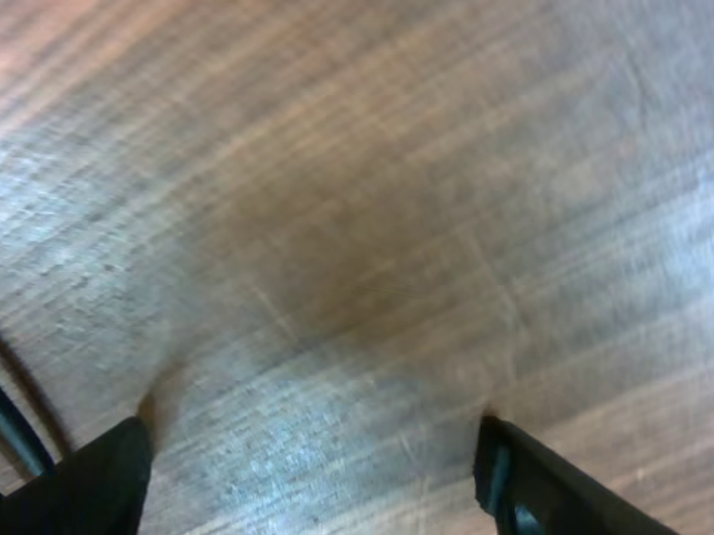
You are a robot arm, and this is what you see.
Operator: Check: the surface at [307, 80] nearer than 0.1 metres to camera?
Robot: yep
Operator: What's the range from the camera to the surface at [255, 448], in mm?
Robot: 96
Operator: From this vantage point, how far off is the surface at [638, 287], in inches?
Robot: 3.5
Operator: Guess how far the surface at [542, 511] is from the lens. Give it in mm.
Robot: 75
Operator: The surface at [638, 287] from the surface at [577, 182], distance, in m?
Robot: 0.023
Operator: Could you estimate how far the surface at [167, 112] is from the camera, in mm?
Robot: 75
